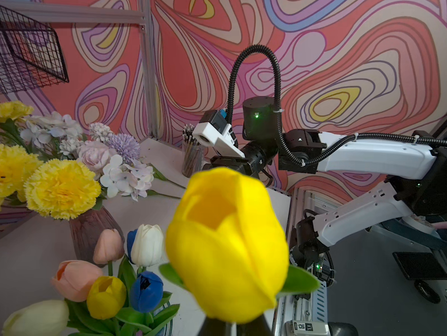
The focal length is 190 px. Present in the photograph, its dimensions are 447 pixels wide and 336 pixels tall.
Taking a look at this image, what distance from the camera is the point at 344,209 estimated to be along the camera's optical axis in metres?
0.450

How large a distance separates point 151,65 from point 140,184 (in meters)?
0.617

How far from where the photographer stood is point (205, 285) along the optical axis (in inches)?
2.58

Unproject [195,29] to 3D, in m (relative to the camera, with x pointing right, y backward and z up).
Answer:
(-0.095, -0.640, 0.443)

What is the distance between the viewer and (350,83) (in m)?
0.541

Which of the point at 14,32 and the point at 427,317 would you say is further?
the point at 427,317

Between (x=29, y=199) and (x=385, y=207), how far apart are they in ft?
1.912

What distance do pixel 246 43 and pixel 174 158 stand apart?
504 mm

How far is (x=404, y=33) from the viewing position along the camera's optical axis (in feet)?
1.464

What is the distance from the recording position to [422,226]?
664 mm

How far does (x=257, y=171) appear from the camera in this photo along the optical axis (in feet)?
1.061

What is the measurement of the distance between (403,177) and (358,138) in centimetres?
12.9

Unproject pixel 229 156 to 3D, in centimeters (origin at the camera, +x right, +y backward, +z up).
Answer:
(1.2, -33.9, 2.0)

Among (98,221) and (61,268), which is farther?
(98,221)

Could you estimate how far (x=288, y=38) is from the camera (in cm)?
54.4

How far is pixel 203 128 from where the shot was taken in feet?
0.926

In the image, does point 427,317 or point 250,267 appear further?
point 427,317
